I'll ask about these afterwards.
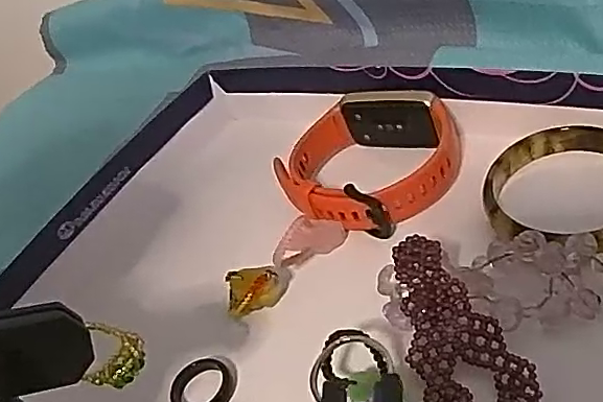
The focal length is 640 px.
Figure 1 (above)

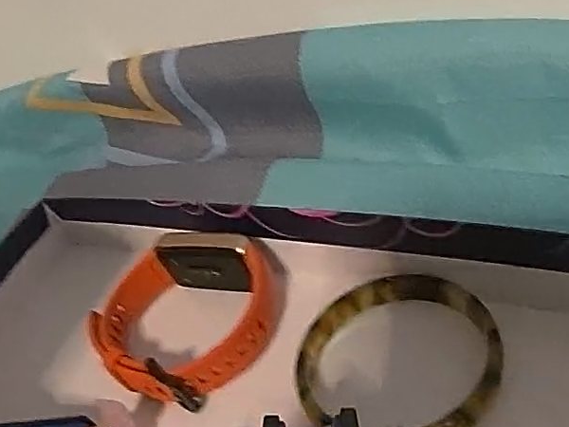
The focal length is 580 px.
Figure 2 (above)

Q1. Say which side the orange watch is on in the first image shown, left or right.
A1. Right

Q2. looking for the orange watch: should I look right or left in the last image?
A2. Left

